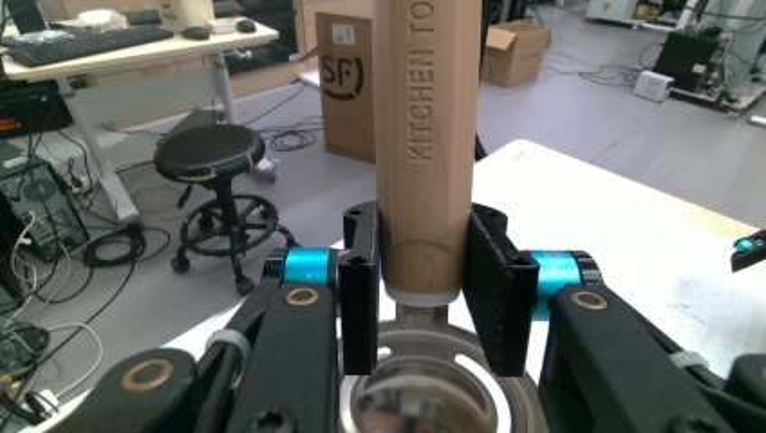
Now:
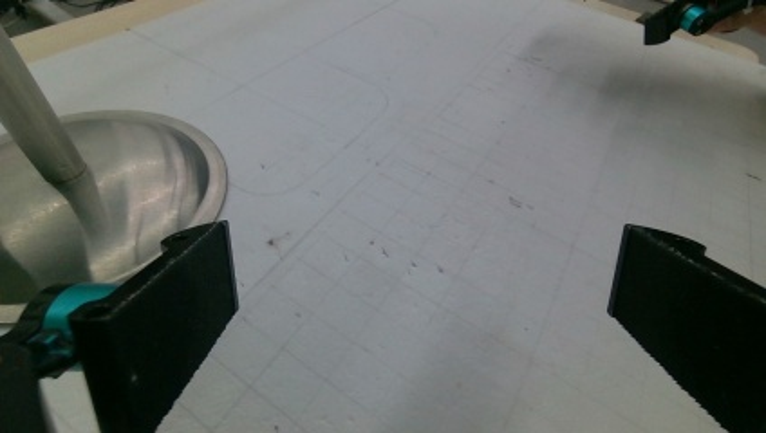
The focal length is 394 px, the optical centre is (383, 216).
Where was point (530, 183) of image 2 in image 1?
out of view
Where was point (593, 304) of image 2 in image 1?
out of view
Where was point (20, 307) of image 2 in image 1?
out of view
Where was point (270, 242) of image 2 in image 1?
out of view
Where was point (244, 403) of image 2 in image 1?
out of view
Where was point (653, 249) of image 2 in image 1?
on the gripper
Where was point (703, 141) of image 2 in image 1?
out of view
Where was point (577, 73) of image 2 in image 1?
[724, 327]
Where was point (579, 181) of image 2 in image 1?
out of view
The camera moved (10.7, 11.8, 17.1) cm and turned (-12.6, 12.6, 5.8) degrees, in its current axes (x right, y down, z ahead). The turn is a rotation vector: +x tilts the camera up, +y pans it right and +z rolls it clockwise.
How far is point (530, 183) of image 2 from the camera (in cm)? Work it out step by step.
In image 1: out of view, so can't triangulate
Depth by eye ~ 25.6 cm
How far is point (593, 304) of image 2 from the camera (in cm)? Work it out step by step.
In image 1: out of view, so can't triangulate
Depth by eye ~ 20.1 cm
